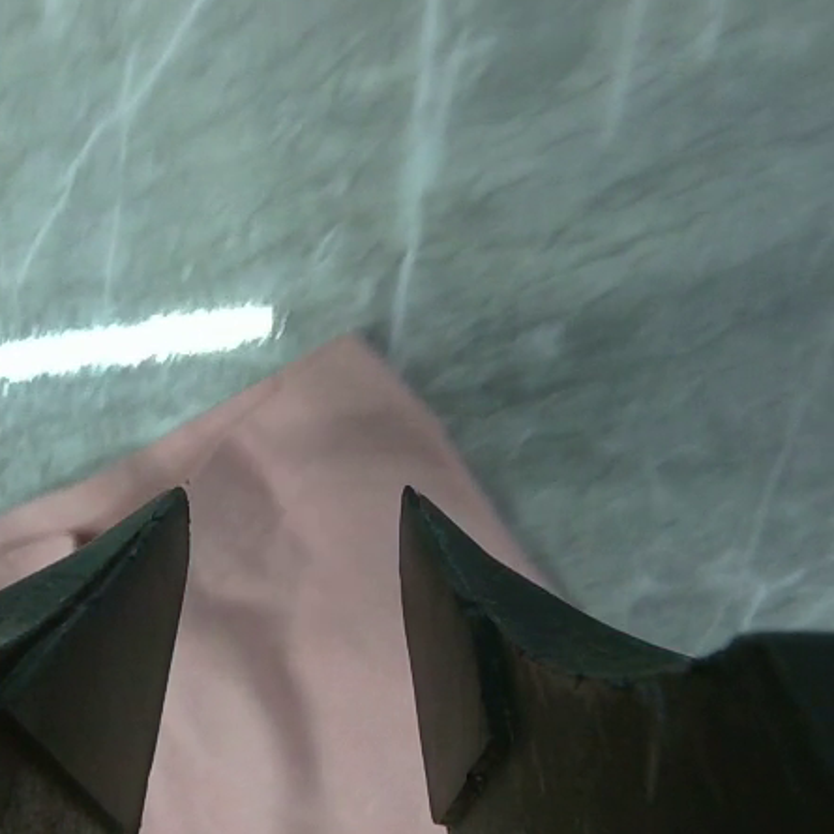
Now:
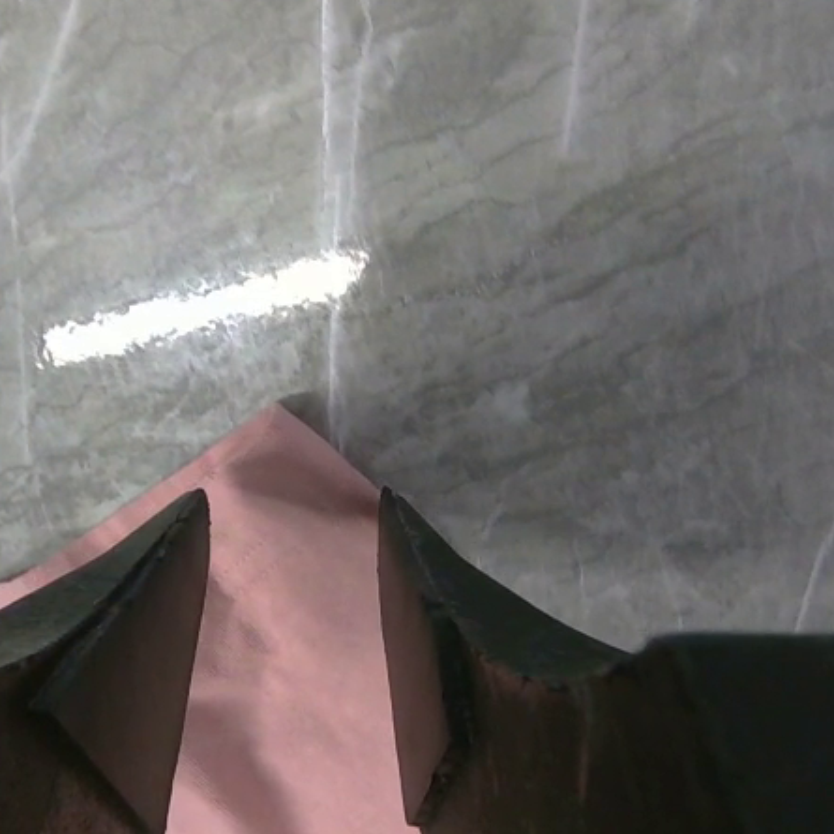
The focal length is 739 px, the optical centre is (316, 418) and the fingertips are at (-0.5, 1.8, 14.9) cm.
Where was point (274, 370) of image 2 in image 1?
[348, 302]
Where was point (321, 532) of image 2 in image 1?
[373, 453]
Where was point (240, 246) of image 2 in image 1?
[333, 193]
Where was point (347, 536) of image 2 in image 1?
[397, 460]
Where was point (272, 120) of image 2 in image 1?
[375, 92]
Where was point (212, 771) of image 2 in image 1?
[249, 666]
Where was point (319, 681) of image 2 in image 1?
[356, 590]
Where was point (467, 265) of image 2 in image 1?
[521, 225]
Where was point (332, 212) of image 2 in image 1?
[416, 173]
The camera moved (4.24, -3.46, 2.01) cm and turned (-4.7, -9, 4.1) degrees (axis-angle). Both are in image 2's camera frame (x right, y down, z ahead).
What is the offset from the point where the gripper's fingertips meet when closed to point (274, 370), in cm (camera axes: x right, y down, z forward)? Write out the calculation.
Same point in image 1: (348, 302)
Lens distortion: small
Corrected for the turn = (348, 302) rotated by (4.7, 9, -4.1) degrees = (457, 230)
Parallax in x = 457 - 274 = 183 px
Pixels from centre = 457 - 316 = 141 px
Depth = (focal length · move right - pixels from centre · move ahead) / parallax = (739 · 4.24 - 141 · 2.01) / 183 = (3133.36 - 283.41) / 183 = 2849.95 / 183 = 15.6 cm
Right of the camera = (x - centre x) · depth / focal length = (274 - 316) · 15.6 / 739 = -0.9 cm
Down from the camera = (y - centre y) · depth / focal length = (370 - 418) · 15.6 / 739 = -1.0 cm
Offset = (right, down, depth) - fingertips = (-0.9, -1.0, 15.6) - (-0.5, 1.8, 14.9) = (-0.4, -2.8, 0.7) cm
Between the fingers? no
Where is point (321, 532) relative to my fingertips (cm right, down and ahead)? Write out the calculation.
Same point in image 1: (373, 453)
Lens distortion: small
Corrected for the turn = (373, 453) rotated by (4.7, 9, -4.1) degrees = (492, 384)
Parallax in x = 492 - 321 = 171 px
Pixels from centre = 492 - 316 = 176 px
Depth = (focal length · move right - pixels from centre · move ahead) / parallax = (739 · 4.24 - 176 · 2.01) / 171 = (3133.36 - 353.76) / 171 = 2779.6 / 171 = 16.3 cm
Right of the camera = (x - centre x) · depth / focal length = (321 - 316) · 16.3 / 739 = 0.1 cm
Down from the camera = (y - centre y) · depth / focal length = (532 - 418) · 16.3 / 739 = 2.5 cm
Offset = (right, down, depth) - fingertips = (0.1, 2.5, 16.3) - (-0.5, 1.8, 14.9) = (0.6, 0.7, 1.4) cm
Between the fingers? maybe
